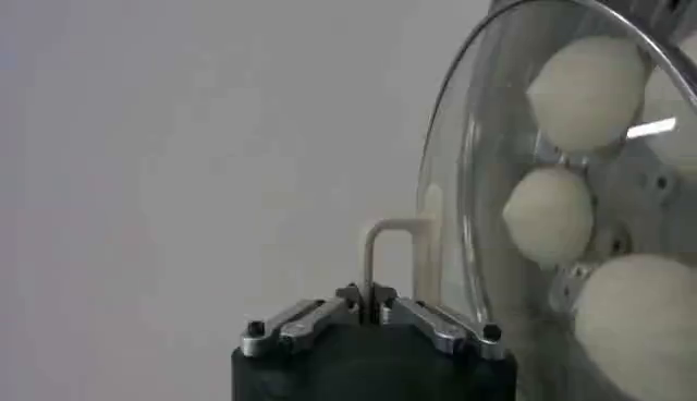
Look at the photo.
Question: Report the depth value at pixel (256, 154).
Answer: 507 mm, roughly.

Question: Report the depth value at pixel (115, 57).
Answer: 513 mm, roughly.

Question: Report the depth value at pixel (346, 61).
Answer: 502 mm, roughly.

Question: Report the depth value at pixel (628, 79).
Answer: 207 mm, roughly.

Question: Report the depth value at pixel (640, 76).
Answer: 206 mm, roughly.

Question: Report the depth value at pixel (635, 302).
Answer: 172 mm, roughly.

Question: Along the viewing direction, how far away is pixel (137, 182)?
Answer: Roughly 524 mm from the viewpoint.

